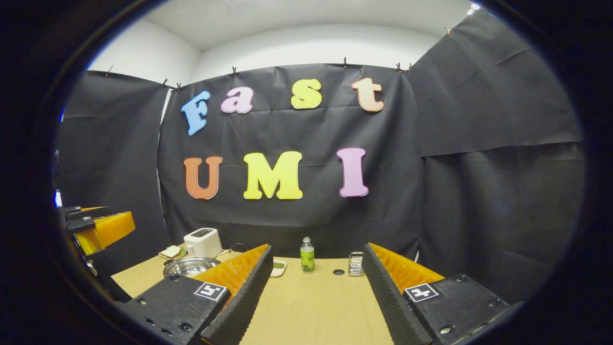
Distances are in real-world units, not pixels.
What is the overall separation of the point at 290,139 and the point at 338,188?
17.16 inches

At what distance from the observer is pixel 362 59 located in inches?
39.92

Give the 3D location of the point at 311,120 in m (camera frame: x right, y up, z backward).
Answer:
(0.026, 0.354, -1.036)

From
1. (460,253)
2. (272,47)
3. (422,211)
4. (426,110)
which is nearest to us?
(460,253)

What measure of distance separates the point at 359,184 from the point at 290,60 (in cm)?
114.9

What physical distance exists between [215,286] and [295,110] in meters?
1.11

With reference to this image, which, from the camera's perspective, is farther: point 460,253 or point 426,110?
point 426,110

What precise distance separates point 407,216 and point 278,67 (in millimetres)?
1436

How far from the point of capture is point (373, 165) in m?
0.95

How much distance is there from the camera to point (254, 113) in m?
1.08

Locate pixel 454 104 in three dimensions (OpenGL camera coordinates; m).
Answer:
(0.700, 0.388, -0.577)

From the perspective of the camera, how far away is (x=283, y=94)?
107.2cm

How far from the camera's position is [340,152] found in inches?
38.81

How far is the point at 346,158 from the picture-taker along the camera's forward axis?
981 mm

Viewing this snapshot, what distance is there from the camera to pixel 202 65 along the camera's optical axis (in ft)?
4.10

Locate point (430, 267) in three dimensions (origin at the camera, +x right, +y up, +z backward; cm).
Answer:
(70.6, -61.4, -69.9)

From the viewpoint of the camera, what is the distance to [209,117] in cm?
107.1

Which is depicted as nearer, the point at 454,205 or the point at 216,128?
the point at 454,205

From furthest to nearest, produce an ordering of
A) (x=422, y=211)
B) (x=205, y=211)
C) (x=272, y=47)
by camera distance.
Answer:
(x=272, y=47) > (x=205, y=211) > (x=422, y=211)

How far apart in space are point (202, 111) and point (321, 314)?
1.46 metres

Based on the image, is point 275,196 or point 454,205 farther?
point 275,196

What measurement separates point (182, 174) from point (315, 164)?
35.51 inches

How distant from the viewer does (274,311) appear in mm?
430
